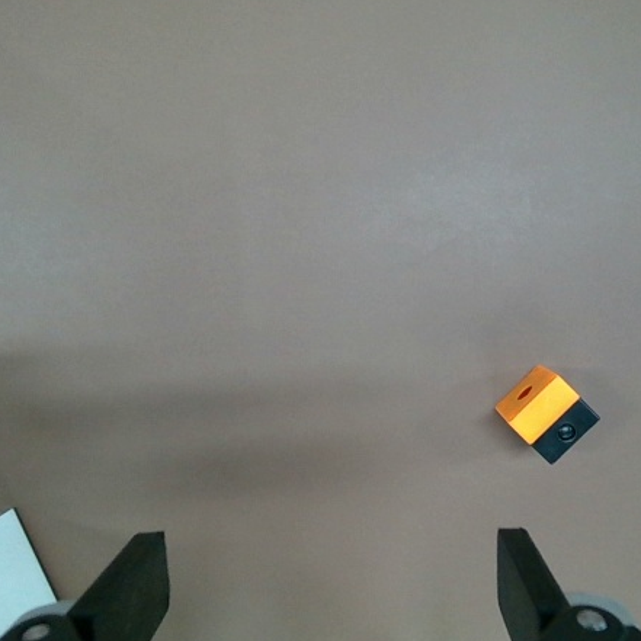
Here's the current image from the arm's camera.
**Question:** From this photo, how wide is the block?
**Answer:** Approx. 86 mm

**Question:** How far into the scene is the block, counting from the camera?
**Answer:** Approx. 574 mm

